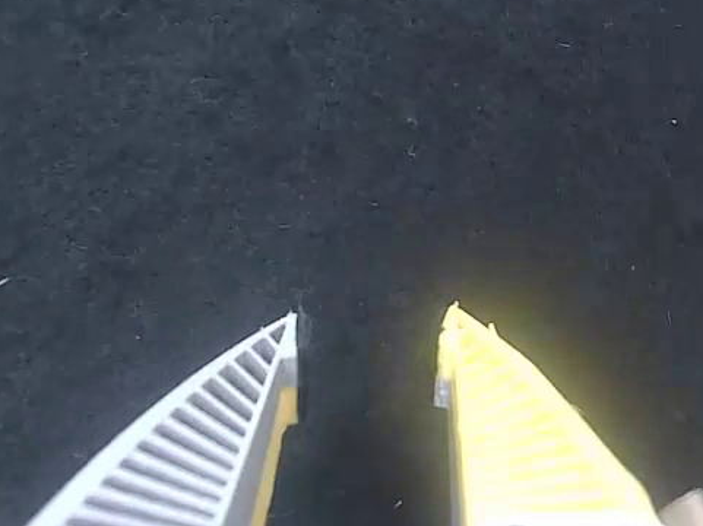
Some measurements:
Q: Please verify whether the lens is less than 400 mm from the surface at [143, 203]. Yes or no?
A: Yes
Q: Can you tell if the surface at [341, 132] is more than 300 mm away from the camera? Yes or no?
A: No
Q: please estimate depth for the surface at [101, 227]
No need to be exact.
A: Approx. 153 mm
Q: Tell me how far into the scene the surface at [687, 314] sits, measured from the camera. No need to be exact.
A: Approx. 183 mm
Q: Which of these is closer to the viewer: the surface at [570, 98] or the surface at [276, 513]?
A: The surface at [276, 513]
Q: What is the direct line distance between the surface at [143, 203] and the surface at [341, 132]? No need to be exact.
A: Approx. 53 mm
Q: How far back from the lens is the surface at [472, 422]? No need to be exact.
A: Approx. 102 mm
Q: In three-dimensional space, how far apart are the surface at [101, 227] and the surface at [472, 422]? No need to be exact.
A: Approx. 97 mm
